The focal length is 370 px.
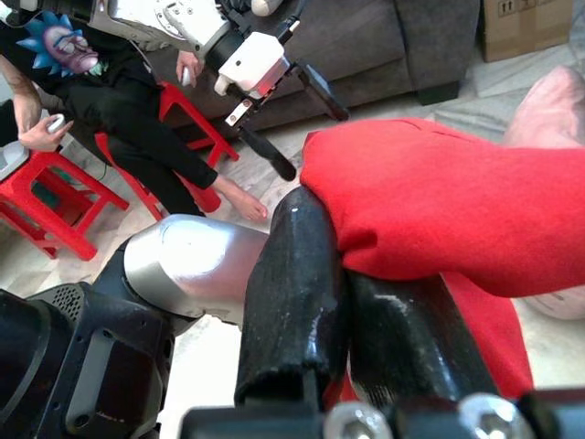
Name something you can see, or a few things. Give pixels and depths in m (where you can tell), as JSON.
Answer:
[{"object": "red stool", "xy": [46, 192]}, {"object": "person", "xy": [111, 101], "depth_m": 1.010}]

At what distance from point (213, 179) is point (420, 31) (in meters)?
0.718

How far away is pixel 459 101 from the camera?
107.4cm

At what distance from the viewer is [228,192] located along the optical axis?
116.7 centimetres

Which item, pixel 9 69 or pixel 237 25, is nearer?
pixel 237 25

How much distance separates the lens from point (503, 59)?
1.072 metres

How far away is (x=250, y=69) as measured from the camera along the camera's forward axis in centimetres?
29.0

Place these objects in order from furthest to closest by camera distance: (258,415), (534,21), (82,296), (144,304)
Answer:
(534,21) → (144,304) → (82,296) → (258,415)

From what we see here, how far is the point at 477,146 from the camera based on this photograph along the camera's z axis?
6.4cm

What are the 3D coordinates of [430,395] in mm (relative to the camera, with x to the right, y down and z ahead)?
(23, 30, 60)

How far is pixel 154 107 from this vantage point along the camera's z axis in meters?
1.136

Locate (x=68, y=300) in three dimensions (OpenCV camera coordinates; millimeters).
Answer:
(-137, 54, 222)

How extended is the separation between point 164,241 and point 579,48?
3.962 ft

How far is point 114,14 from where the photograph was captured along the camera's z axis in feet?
0.989

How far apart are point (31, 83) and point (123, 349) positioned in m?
1.157

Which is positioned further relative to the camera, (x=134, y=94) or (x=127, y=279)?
(x=134, y=94)

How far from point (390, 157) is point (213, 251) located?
24.7 cm

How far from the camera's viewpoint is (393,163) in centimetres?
6.7
